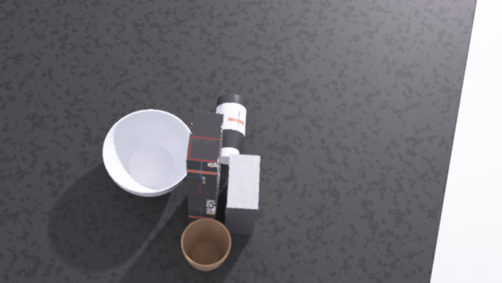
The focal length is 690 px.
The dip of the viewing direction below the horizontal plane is 64°.
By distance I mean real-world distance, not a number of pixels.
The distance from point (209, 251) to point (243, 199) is 5 inches.
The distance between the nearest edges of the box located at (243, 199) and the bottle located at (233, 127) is 1 inch.
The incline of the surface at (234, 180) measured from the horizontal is 0°.
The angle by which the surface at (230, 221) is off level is 90°.
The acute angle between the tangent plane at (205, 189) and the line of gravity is 0°.
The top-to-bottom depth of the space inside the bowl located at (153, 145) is 2 inches.
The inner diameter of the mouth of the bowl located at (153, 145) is 5 inches.
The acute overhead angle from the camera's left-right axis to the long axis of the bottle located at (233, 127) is 87°.
